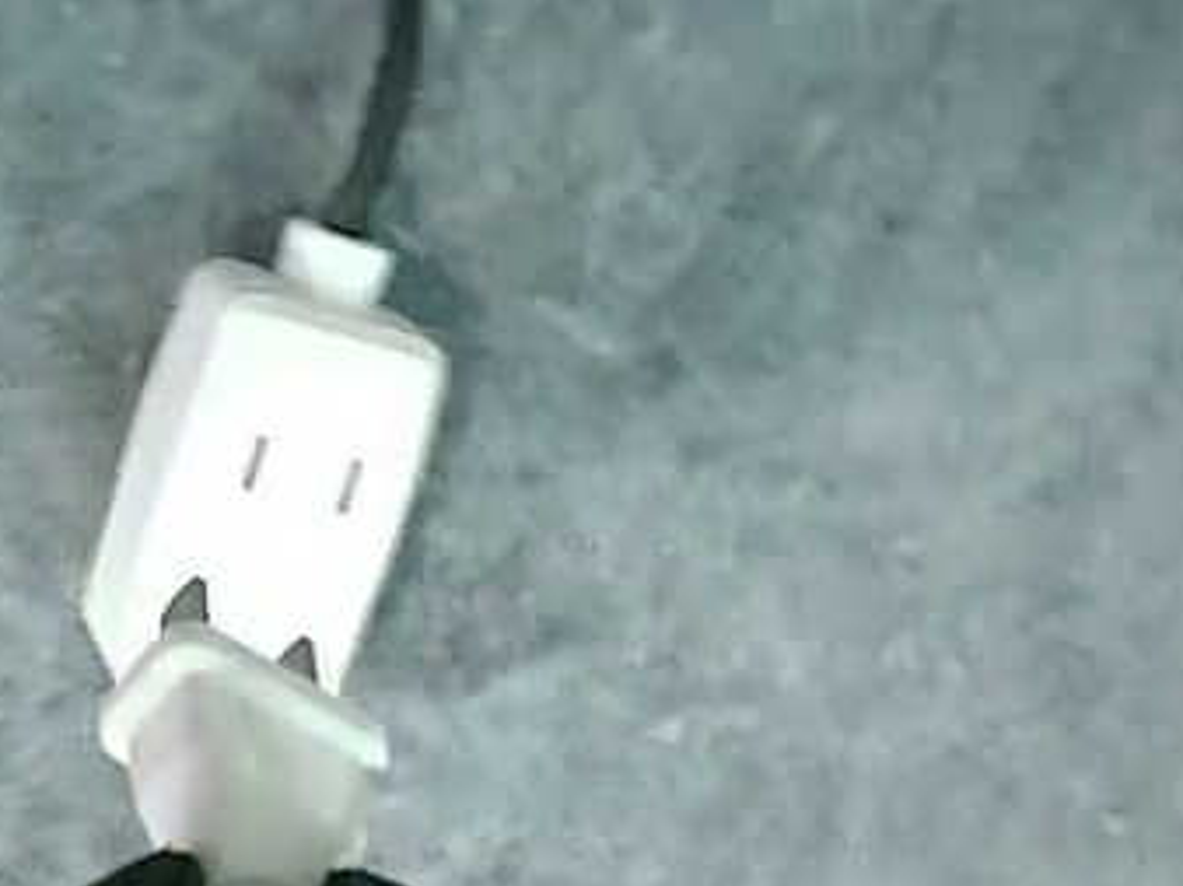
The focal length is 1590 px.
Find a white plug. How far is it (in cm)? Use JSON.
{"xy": [288, 414], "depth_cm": 19.7}
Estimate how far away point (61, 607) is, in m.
0.22
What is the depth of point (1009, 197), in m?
0.24
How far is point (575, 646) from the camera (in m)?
0.26
